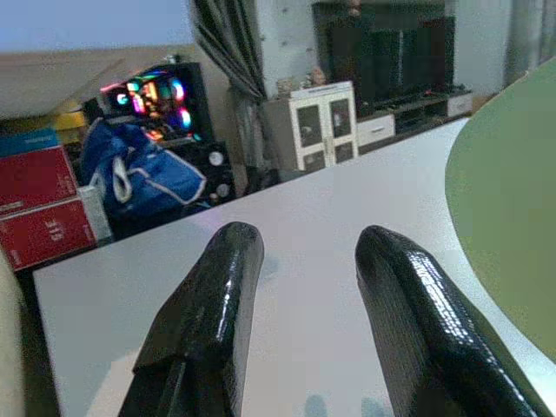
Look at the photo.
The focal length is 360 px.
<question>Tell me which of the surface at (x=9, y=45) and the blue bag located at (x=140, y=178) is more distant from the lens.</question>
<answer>The blue bag located at (x=140, y=178)</answer>
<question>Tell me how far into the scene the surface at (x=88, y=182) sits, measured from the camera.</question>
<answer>About 75.9 cm</answer>
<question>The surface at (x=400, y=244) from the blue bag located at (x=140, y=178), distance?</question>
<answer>About 79.8 cm</answer>
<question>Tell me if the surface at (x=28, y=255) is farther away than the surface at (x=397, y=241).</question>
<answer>Yes</answer>
